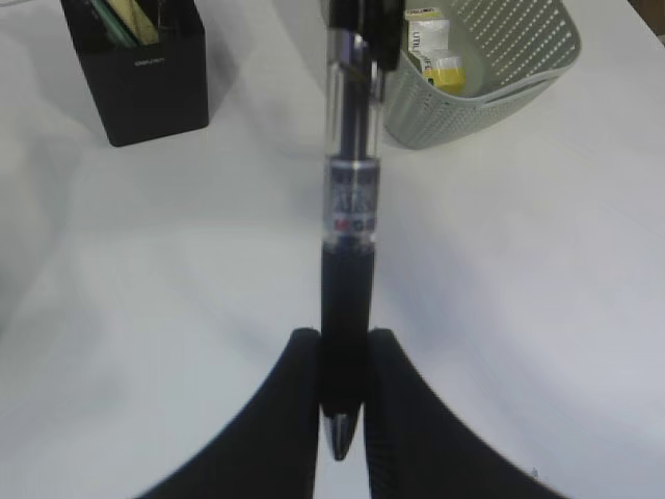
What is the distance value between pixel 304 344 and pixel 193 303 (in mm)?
263

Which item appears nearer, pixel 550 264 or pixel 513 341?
pixel 513 341

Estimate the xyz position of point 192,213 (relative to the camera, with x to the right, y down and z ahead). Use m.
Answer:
(-0.104, -0.015, 0.379)

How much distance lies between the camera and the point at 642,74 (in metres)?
0.531

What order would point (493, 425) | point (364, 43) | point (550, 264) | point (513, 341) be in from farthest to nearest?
point (550, 264) > point (513, 341) > point (493, 425) > point (364, 43)

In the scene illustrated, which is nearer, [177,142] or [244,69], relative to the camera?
[177,142]

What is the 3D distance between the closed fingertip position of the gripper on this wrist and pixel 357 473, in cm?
24.6

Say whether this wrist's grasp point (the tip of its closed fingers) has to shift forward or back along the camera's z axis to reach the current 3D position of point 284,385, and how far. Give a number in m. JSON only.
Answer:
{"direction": "back", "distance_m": 0.029}

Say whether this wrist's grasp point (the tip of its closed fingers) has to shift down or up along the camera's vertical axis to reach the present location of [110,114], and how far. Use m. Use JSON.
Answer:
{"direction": "up", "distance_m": 0.112}

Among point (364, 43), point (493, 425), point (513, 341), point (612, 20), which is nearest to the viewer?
point (364, 43)

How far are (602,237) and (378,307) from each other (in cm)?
21.4

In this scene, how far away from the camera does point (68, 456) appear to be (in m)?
0.305

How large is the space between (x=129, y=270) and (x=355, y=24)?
30.8 centimetres

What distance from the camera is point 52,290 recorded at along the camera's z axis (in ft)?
1.114

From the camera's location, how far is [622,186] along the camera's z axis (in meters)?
0.469

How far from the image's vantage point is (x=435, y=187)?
16.90 inches

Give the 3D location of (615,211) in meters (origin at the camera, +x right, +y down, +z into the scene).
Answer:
(0.251, -0.019, 0.457)

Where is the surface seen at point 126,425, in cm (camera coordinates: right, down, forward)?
(-12.7, 11.8, 31.7)

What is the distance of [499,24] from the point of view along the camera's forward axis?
18.59 inches

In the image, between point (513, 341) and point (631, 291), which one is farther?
point (631, 291)

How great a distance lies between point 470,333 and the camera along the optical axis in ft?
1.265

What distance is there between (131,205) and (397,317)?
0.211 meters

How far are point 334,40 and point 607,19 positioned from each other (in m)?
0.581

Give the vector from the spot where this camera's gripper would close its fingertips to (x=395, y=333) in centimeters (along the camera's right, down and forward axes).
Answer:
(4.4, 4.1, 25.3)

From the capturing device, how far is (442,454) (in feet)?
0.233

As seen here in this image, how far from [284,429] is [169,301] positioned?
293 millimetres

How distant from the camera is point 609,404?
15.24 inches
